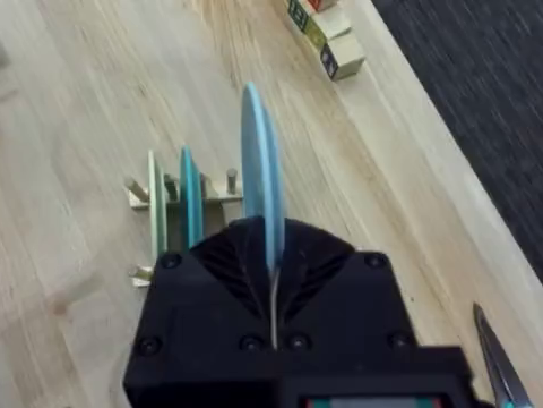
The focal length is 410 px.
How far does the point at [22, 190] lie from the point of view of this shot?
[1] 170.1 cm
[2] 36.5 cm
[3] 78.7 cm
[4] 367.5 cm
[2] 36.5 cm

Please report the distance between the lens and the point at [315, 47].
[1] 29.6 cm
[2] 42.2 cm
[2] 42.2 cm

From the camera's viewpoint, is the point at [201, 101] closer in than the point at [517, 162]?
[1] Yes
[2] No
[1] Yes

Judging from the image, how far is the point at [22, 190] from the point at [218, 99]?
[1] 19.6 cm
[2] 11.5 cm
[1] 19.6 cm

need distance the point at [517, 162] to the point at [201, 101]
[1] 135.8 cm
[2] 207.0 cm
[1] 135.8 cm

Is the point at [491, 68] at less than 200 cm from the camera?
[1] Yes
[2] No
[1] Yes

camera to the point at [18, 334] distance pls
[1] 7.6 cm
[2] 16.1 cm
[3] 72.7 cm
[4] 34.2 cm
[4] 34.2 cm

